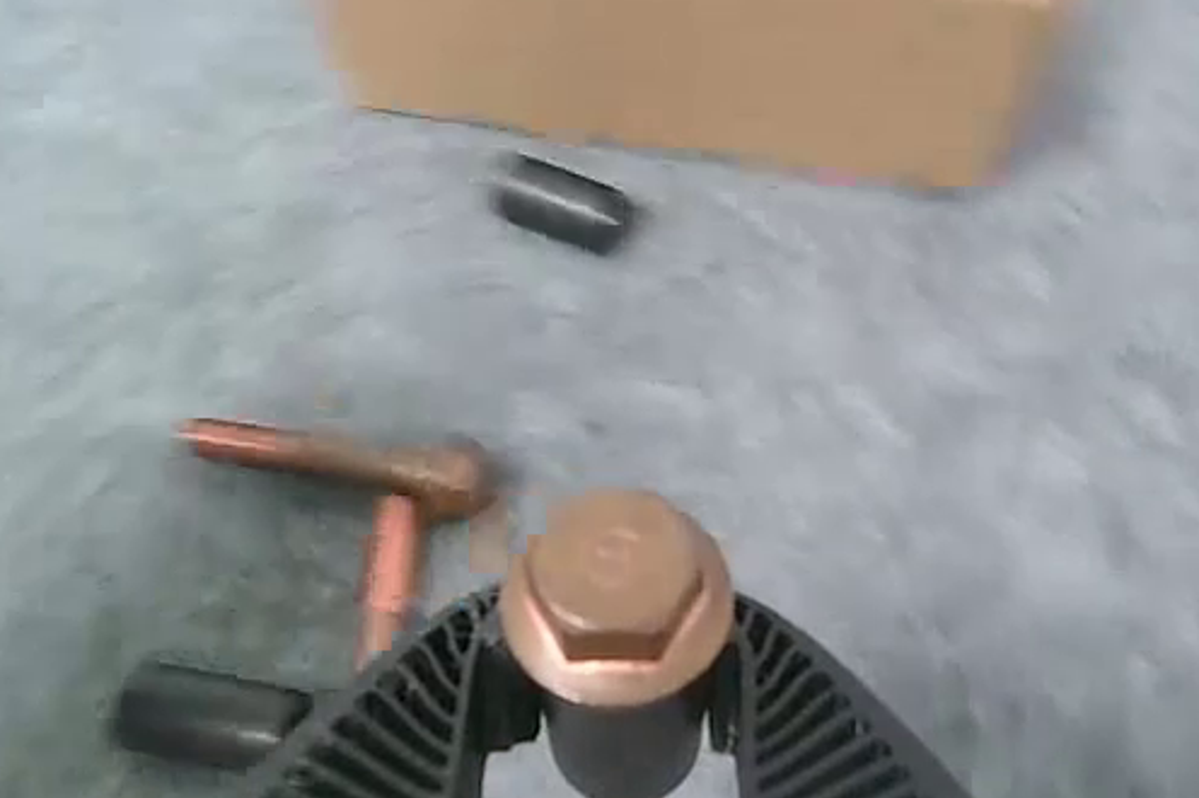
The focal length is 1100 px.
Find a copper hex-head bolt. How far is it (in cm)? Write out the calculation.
Position in the image: (617, 598)
Edge pixels: (551, 690), (687, 517)
Size in the image = √((687 - 551)² + (690 - 517)²) = 220 px
True size ≈ 2.1 cm
Depth = focal length × true size / size in the image = 1100 × 2.1 / 220 = 10.5 cm
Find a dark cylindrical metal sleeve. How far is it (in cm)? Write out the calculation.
Position in the image: (187, 714)
Edge pixels: (201, 761), (220, 674)
Size in the image = √((220 - 201)² + (761 - 674)²) = 89 px
True size ≈ 1.7 cm
Depth = focal length × true size / size in the image = 1100 × 1.7 / 89 = 21.0 cm
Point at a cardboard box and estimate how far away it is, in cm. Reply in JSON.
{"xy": [842, 6], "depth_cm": 26.1}
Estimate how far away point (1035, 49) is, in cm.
26.1
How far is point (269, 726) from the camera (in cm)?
21.3
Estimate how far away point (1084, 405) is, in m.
0.269
